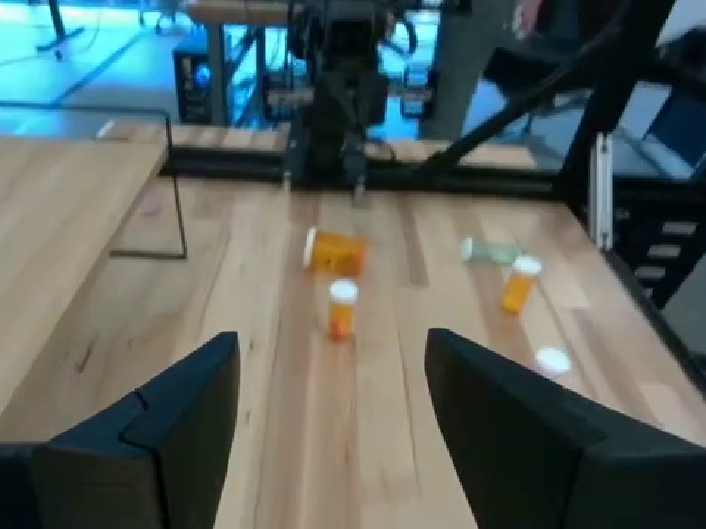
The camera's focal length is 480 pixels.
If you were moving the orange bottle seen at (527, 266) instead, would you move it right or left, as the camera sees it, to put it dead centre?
left
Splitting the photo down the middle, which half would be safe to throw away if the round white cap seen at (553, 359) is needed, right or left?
left
